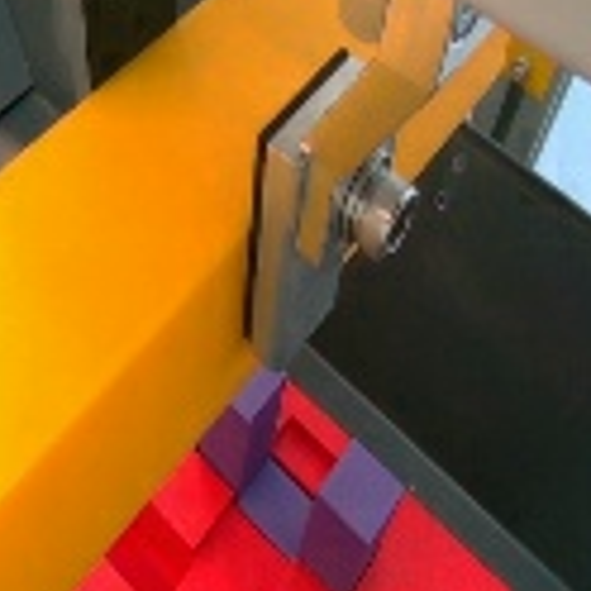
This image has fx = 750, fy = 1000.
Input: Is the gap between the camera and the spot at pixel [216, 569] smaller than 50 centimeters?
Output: Yep.
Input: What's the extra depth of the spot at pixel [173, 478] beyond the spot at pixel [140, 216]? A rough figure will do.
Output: About 28 centimeters.
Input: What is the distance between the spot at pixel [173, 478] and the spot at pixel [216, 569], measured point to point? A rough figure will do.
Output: Around 4 centimeters.
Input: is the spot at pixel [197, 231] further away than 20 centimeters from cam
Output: Nope.
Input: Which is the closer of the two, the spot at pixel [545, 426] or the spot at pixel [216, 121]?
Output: The nearer one is the spot at pixel [216, 121].
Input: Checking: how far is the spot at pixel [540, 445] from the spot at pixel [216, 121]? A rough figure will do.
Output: They're about 36 centimeters apart.
